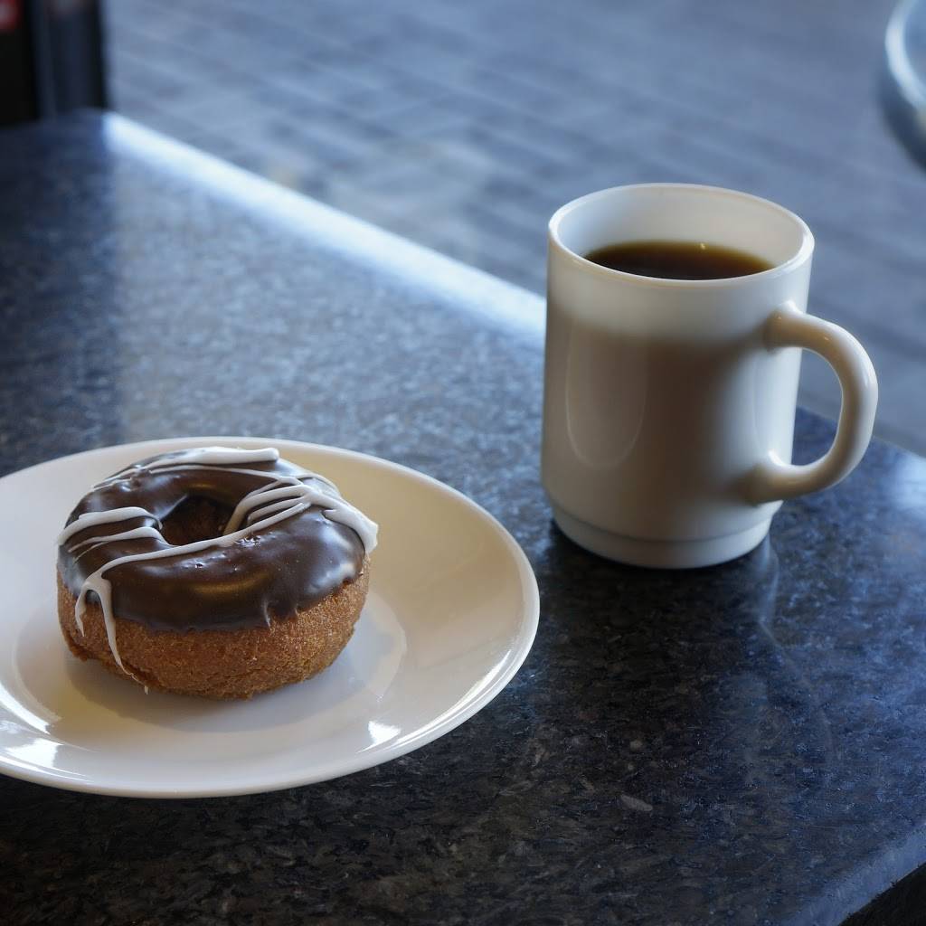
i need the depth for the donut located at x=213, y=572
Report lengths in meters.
0.536m.
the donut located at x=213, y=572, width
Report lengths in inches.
3.3in.
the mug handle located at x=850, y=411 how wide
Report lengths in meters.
0.037m.
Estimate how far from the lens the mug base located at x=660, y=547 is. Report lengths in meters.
0.629m.
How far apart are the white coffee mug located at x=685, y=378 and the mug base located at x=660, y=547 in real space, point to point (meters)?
0.060m.
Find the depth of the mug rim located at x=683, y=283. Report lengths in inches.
23.0in.
